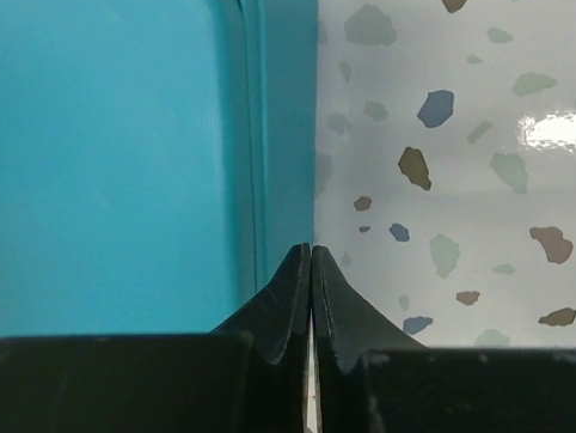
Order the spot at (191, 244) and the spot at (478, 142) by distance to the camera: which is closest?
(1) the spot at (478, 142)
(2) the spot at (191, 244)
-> (2) the spot at (191, 244)
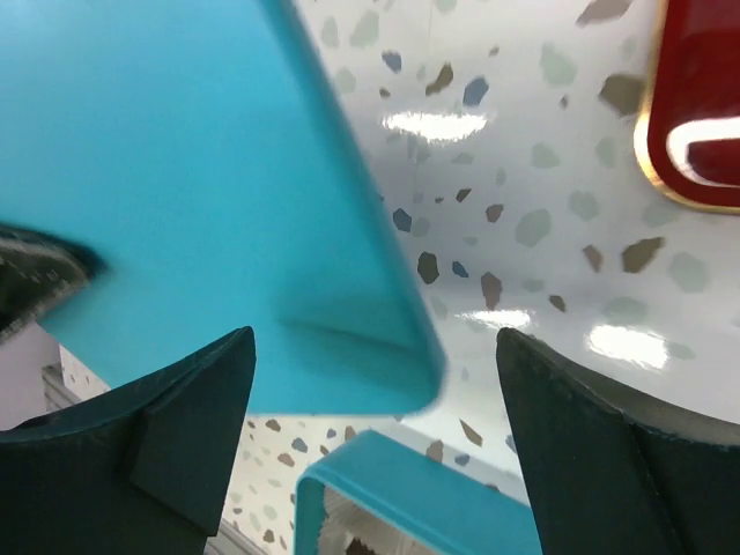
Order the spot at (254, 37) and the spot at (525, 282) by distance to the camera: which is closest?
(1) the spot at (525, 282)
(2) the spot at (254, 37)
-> (2) the spot at (254, 37)
